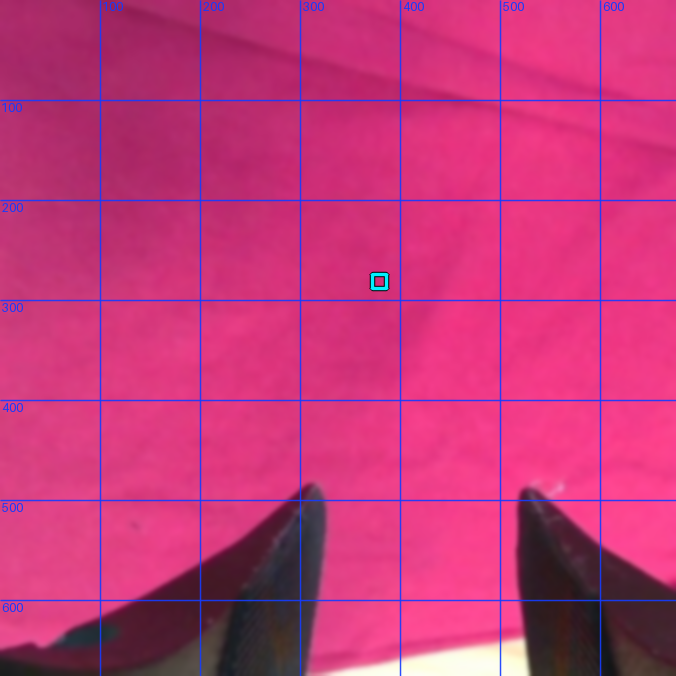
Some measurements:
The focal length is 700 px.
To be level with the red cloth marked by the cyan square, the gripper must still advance 9cm.
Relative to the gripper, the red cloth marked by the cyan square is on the left.
